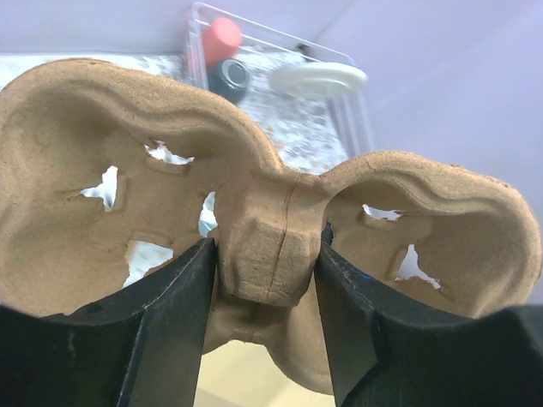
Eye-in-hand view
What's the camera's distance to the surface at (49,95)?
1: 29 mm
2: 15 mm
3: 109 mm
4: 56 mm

3

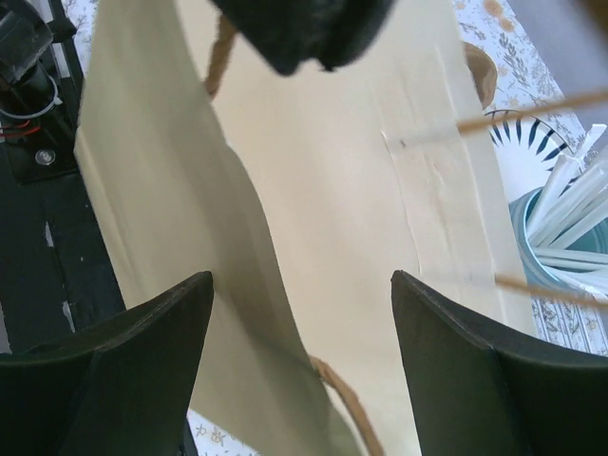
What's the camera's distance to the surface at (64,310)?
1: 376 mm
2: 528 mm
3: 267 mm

1

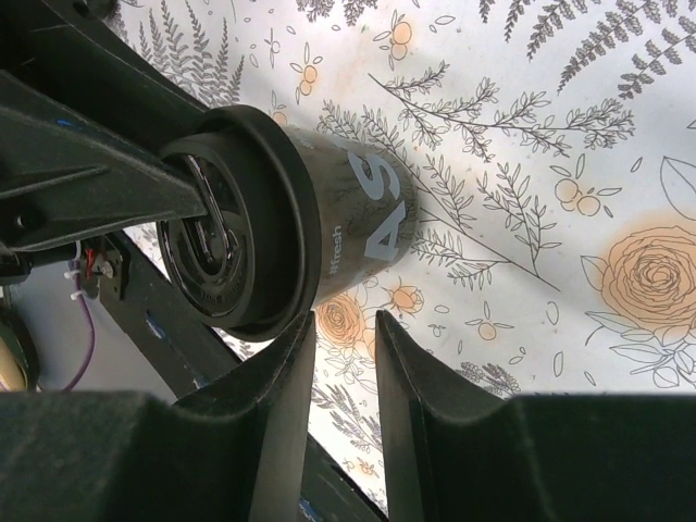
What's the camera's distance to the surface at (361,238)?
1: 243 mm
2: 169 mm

2

